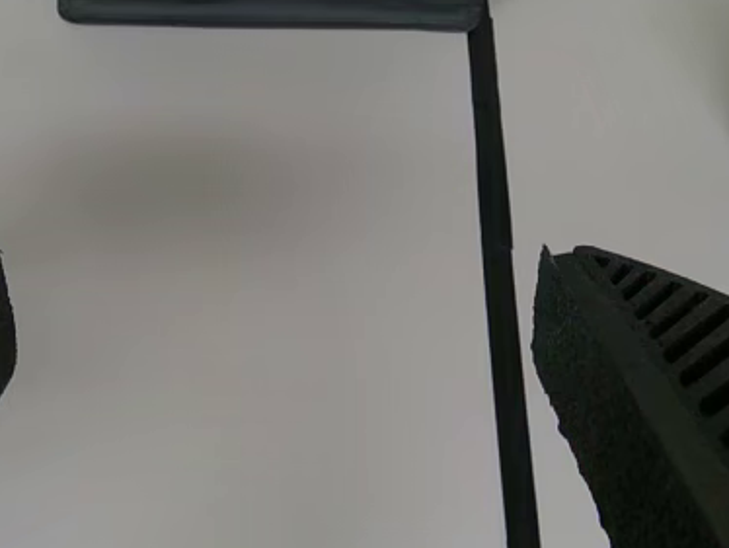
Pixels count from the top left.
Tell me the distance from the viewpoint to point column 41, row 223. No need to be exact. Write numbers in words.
Forty-six centimetres

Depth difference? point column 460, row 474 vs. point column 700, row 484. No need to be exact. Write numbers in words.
Thirty-six centimetres

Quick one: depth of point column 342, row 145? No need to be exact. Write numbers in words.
Fifty centimetres

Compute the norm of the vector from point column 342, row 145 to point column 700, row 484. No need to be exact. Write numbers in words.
Forty-four centimetres

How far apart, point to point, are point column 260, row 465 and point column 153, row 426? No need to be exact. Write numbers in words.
Six centimetres

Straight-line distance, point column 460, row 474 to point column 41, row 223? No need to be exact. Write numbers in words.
Twenty-nine centimetres

